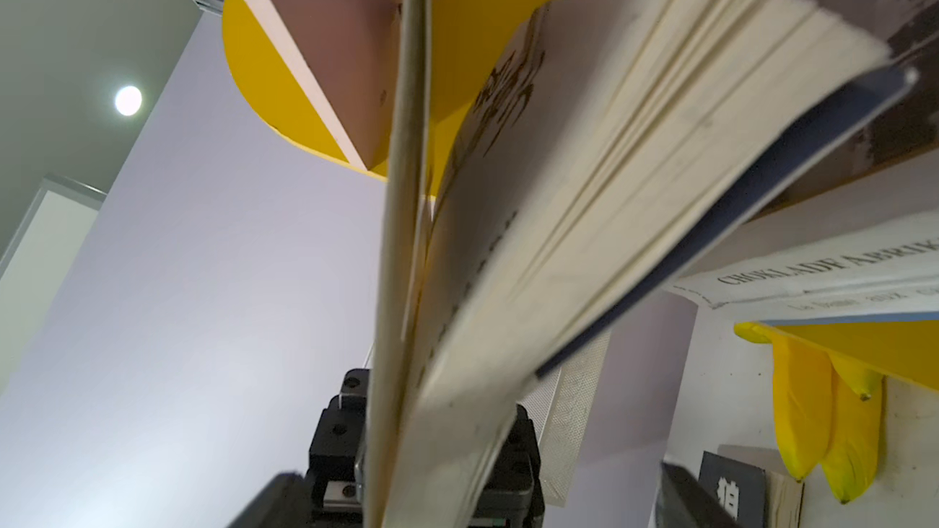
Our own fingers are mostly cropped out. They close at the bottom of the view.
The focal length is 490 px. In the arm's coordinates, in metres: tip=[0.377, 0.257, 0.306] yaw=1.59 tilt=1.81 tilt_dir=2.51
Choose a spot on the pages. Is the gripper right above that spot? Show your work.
Pages: pixel (652, 155)
Going straight down, the gripper lands: below the image
Error right in the image ≈ 0.058 m
Error up in the image ≈ -0.036 m (measured in the arm's xy plane; from this camera angle, the point appears above the landing spot)
Image right, in the arm's axes = (cos(yaw), sin(yaw)) = (cos(1.59), sin(1.59)) = (-0.019, 1.000)
Image up, in the arm's axes = (-sin(yaw), cos(yaw)) = (-1.000, -0.019)
Move = error right · image right + error up · image up = 0.058 · (-0.019, 1.000) + (-0.036) · (-1.000, -0.019) = (0.035, 0.059) m
Goal = tip + move = (0.377, 0.257) + (0.035, 0.059) = (0.412, 0.316) m
Length of the move = √(0.035² + 0.059²) = 0.069 m
Lined up (within 0.02 m)? 0.069 ≥ 0.02, so no
